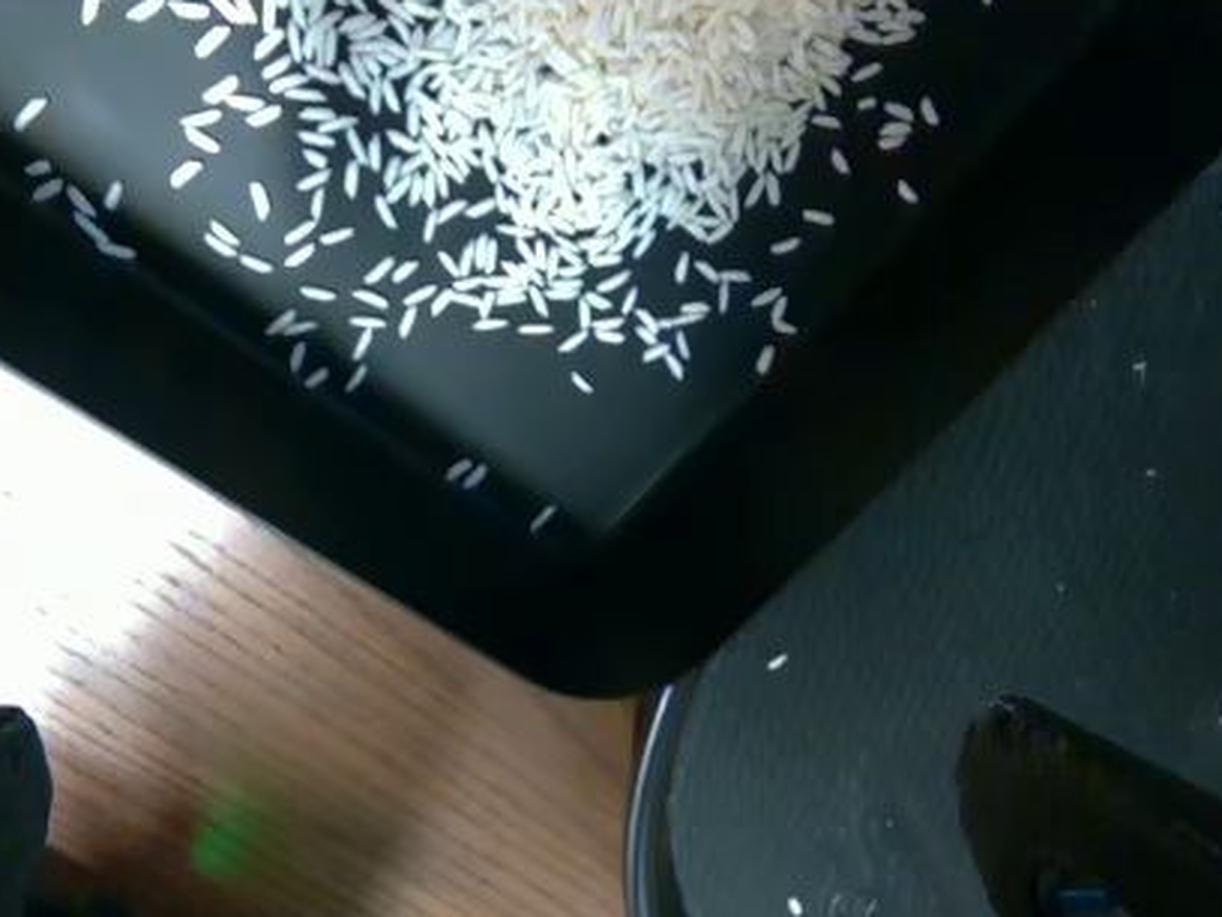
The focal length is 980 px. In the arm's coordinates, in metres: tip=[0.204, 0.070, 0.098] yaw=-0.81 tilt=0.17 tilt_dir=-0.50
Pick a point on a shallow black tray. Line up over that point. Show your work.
Shallow black tray: pixel (744, 558)
Going straight down, the gripper lands at: (416, 367)
Offset right in the picture ≈ 0.063 m
Offset up in the picture ≈ -0.035 m
Picture right, in the arm's axes = (cos(yaw), sin(yaw)) = (cos(-0.81), sin(-0.81)) = (0.689, -0.724)
Picture up, in the arm's axes = (-sin(yaw), cos(yaw)) = (0.724, 0.689)
Move = offset right × picture right + offset up × picture up = 0.063 × (0.689, -0.724) + (-0.035) × (0.724, 0.689) = (0.018, -0.070) m
New position = tip + move = (0.204, 0.070) + (0.018, -0.070) = (0.222, 0.000) m
Length of the move = √(0.018² + (-0.070)²) = 0.072 m
Already lined up (within 0.02 m)? 0.072 ≥ 0.02, so no
